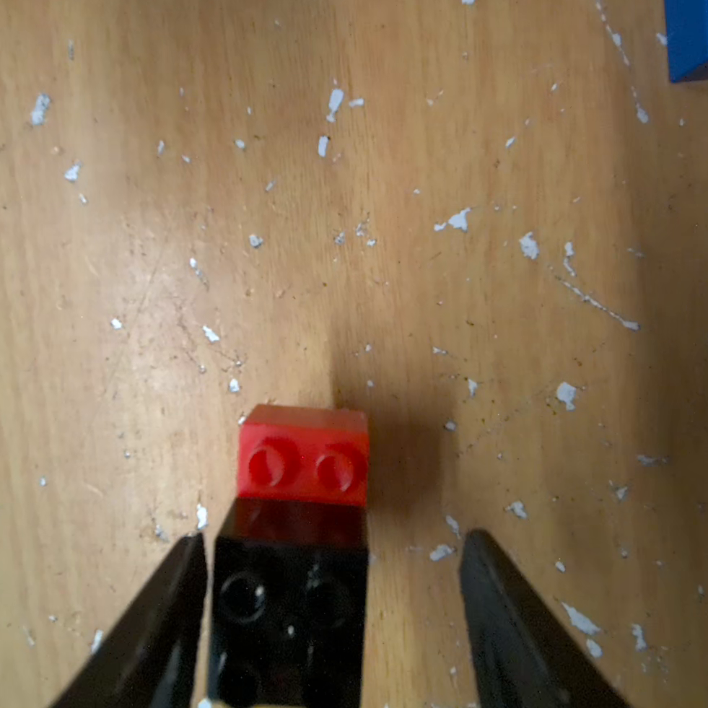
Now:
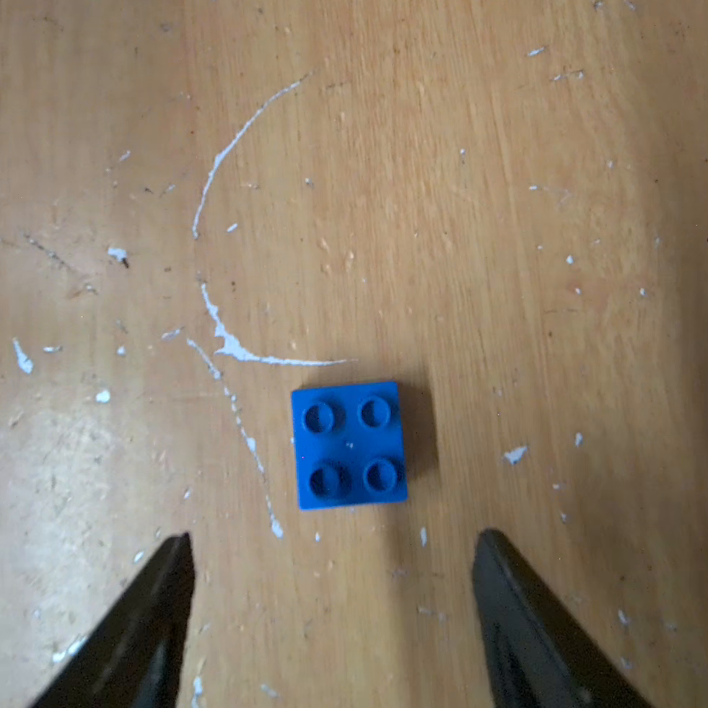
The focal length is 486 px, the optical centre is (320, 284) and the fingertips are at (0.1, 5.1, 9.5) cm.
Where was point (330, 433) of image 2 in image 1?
out of view
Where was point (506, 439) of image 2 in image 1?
out of view
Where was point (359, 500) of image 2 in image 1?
out of view
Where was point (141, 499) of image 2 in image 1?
[509, 92]
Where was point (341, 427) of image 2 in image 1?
out of view
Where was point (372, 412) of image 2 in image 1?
out of view
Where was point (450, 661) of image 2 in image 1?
out of view
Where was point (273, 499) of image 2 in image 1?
[639, 89]
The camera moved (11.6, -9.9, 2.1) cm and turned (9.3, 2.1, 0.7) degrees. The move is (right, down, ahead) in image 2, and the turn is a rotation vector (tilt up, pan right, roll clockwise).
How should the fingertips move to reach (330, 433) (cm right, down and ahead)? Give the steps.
In image 1: out of view, so can't triangulate
Depth ~ 13.8 cm
Right of the camera ~ 0.3 cm
Down from the camera ~ 4.0 cm
From the fingertips = (right, down, depth) - fingertips = (0.3, 4.0, 13.8) - (0.1, 5.1, 9.5) = (0.2, -1.1, 4.3) cm
Between the fingers? no
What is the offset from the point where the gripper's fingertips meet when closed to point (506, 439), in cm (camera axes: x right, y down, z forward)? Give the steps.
In image 1: out of view, so can't triangulate
Depth ~ 15.6 cm
Right of the camera ~ 6.0 cm
Down from the camera ~ 4.7 cm
From the fingertips = (right, down, depth) - fingertips = (6.0, 4.7, 15.6) - (0.1, 5.1, 9.5) = (5.9, -0.4, 6.1) cm
Between the fingers? no
